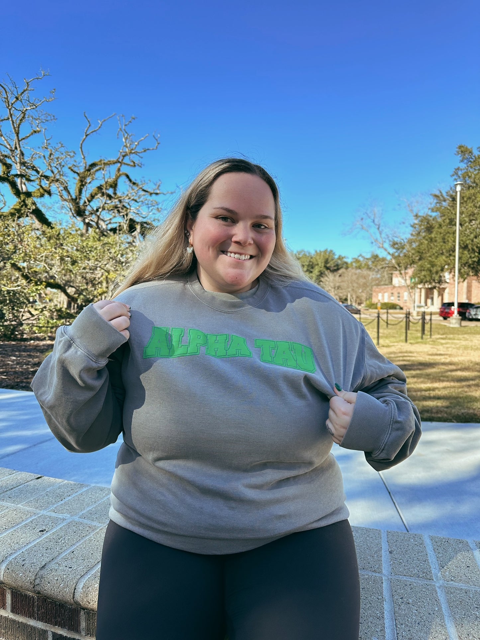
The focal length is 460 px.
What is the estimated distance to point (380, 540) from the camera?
6.76ft

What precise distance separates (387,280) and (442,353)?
5633cm

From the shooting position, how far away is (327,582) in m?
1.28

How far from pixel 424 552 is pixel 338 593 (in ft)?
2.94

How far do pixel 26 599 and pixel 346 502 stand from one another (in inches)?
77.2

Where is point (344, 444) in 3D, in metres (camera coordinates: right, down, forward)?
(0.31, 0.37, 1.39)

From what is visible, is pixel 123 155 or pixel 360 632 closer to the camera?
pixel 360 632

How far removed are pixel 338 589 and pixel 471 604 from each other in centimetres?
66

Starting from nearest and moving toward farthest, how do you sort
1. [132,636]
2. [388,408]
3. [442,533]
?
[132,636] < [388,408] < [442,533]

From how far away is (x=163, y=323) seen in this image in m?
1.53

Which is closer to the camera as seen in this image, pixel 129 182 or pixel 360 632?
pixel 360 632

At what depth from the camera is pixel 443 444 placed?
4133 millimetres

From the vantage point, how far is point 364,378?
156 cm

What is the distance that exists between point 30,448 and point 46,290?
526 centimetres

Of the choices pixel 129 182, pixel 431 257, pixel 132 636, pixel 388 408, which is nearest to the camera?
pixel 132 636

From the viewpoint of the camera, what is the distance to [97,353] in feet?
4.47

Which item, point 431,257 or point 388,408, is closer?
point 388,408

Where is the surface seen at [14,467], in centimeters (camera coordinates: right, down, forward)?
(-167, 110, 344)

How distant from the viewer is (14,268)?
825 cm

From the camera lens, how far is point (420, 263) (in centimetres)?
2922

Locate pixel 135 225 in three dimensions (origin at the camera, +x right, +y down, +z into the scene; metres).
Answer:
(-2.09, -1.89, 9.30)

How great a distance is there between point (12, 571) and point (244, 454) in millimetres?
1106

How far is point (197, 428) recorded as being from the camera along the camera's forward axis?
4.37 feet
